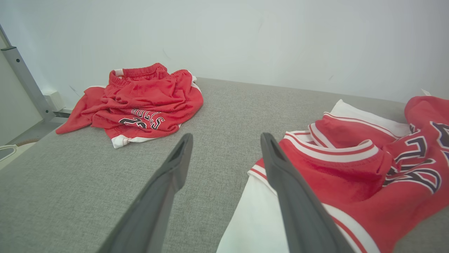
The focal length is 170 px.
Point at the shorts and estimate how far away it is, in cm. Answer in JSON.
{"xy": [140, 103], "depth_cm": 25.3}
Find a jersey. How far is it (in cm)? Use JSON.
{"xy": [350, 168], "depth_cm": 18.0}
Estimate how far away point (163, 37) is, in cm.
55.2
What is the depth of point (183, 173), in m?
0.089
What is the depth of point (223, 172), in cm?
20.2
